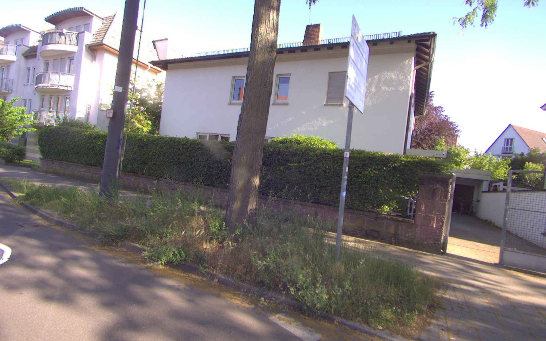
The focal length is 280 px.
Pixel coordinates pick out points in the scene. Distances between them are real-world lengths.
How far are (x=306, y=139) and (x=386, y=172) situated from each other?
15.4 ft

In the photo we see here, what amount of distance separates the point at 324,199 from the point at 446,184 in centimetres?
295

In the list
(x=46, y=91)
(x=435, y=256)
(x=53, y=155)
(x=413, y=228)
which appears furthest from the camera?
(x=46, y=91)

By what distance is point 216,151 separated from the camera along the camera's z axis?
923 cm

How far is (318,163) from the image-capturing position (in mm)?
7841

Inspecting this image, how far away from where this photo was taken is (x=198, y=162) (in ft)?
31.4

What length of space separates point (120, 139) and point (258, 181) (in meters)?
4.13

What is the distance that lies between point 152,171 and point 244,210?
23.5ft

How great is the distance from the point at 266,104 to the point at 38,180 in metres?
11.7

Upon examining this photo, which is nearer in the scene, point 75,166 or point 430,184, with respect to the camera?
point 430,184

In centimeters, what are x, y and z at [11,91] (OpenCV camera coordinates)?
(-2346, -747, 2505)

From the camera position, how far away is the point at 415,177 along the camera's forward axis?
6.62 m

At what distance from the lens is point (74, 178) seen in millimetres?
12876

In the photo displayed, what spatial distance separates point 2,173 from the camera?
1237 centimetres

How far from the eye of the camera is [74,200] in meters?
6.31

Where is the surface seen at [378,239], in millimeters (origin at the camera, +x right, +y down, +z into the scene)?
(2558, 1466, 6915)

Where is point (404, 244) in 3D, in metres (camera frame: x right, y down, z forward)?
(3.09, 1.52, 6.65)

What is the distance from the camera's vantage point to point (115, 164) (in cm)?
685

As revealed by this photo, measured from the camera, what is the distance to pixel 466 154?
28.0m

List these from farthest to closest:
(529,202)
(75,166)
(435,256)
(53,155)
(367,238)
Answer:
(53,155) → (75,166) → (529,202) → (367,238) → (435,256)

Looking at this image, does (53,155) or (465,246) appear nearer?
(465,246)

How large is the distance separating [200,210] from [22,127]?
77.9ft

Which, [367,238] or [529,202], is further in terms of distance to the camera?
[529,202]
